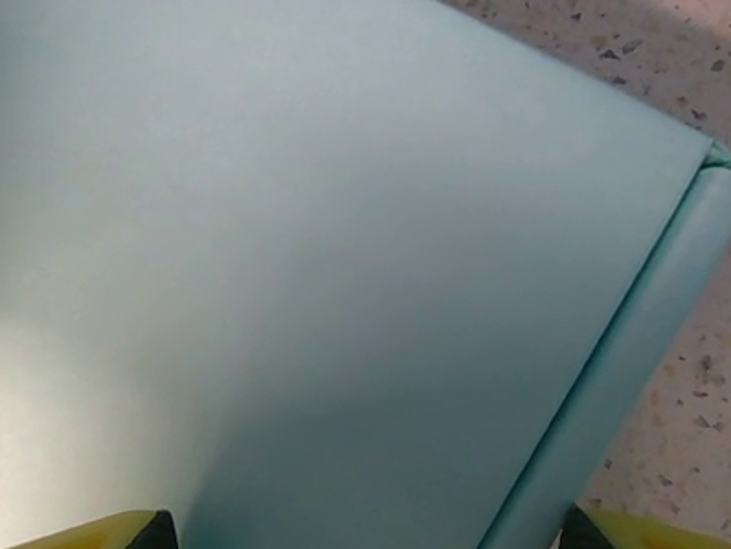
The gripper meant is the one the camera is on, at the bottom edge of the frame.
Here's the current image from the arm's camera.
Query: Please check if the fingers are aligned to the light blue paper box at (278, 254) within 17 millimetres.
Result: No.
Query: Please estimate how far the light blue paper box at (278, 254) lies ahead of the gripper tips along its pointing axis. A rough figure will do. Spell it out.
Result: Twenty-one millimetres.
